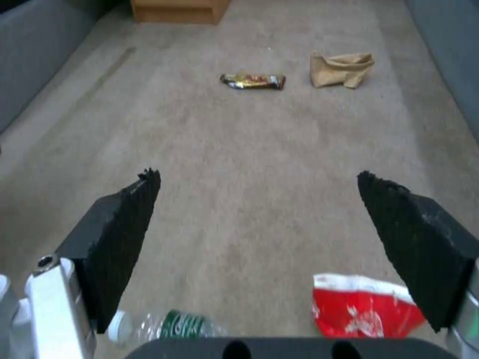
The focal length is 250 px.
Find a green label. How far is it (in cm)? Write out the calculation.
Location: (180, 324)
Opposite edges: (163, 322), (200, 331)
Size in pixels = √((200 − 163)² + (331 − 322)²) = 38 px
Physical size ≈ 5.2 cm
Depth = focal length × physical size / size in pixels = 250 × 5.2 / 38 = 34.2 cm
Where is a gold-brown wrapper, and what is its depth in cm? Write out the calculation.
Location: (242, 81)
Opposite edges: (221, 80), (284, 82)
Size in pixels = √((284 − 221)² + (82 − 80)²) = 63 px
Physical size ≈ 20.0 cm
Depth = focal length × physical size / size in pixels = 250 × 20.0 / 63 = 79.4 cm
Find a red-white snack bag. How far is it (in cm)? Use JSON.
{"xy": [353, 305], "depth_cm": 31.0}
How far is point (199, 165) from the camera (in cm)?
57.6
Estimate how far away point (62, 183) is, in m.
0.566
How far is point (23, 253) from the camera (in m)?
0.464
